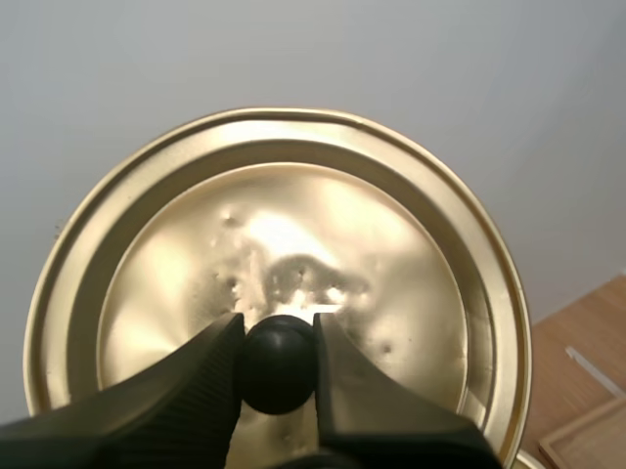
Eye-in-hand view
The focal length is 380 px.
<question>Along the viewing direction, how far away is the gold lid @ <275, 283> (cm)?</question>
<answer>It's roughly 14.4 cm from the lens.</answer>
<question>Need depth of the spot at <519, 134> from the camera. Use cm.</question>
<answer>Its depth is about 41.0 cm.</answer>
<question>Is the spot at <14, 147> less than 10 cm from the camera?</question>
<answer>Nope</answer>
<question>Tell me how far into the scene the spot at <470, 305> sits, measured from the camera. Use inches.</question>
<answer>I'd say 5.6 in.</answer>
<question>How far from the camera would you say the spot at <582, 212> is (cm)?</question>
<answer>It's about 49.2 cm away.</answer>
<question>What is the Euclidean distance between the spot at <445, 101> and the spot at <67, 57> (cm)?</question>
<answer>Just about 32.7 cm.</answer>
